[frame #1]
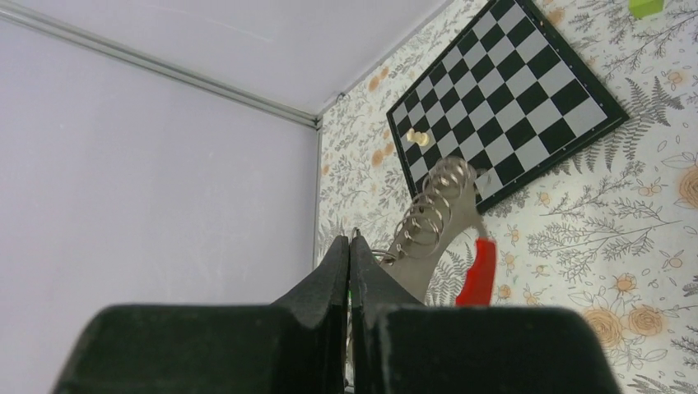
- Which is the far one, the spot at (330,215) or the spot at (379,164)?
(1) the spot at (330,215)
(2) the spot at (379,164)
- 1
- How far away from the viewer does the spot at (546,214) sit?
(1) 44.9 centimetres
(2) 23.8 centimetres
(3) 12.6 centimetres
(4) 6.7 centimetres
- 1
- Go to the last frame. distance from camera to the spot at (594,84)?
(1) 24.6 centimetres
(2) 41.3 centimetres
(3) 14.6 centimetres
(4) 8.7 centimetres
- 2
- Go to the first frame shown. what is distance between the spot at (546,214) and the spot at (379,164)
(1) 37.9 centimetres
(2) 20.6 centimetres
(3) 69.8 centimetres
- 1
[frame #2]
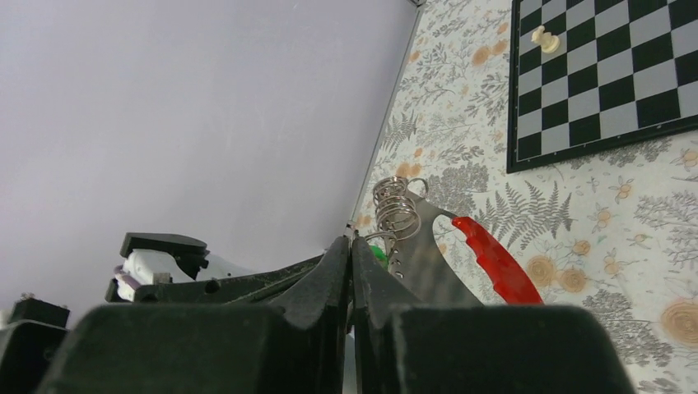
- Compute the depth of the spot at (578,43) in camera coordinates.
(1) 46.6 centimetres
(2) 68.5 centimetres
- 1
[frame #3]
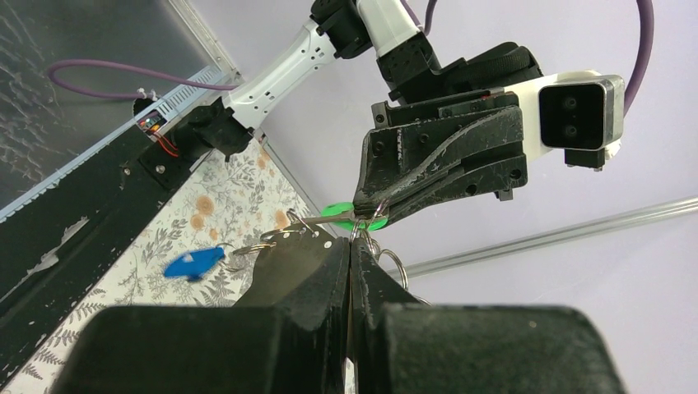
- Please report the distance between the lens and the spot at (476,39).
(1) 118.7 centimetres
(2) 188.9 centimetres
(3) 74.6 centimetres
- 3
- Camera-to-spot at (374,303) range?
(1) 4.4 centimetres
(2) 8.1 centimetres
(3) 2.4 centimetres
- 2
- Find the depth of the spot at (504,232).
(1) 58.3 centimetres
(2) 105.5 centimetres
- 2
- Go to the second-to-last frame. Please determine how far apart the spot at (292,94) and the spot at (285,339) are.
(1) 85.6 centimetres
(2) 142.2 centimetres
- 1
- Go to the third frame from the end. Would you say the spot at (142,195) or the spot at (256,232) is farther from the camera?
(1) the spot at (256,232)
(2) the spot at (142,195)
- 1
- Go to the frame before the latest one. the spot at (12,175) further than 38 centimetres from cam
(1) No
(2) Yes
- 2
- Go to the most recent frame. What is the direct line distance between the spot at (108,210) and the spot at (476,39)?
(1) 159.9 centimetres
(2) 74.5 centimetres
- 2
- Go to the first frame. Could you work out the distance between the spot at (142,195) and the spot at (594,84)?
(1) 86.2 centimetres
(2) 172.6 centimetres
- 1
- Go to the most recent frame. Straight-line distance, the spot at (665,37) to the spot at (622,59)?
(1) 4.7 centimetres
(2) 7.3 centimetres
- 2
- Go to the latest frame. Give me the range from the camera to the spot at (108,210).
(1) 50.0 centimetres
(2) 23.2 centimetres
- 1
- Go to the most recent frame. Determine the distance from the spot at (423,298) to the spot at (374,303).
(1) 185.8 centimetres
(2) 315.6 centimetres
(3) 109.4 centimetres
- 3
